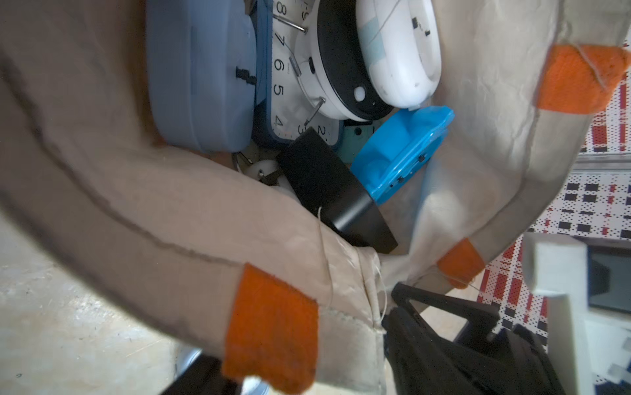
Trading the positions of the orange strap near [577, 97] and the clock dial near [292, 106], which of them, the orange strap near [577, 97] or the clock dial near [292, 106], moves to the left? The orange strap.
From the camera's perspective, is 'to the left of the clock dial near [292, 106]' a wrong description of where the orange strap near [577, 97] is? Yes.
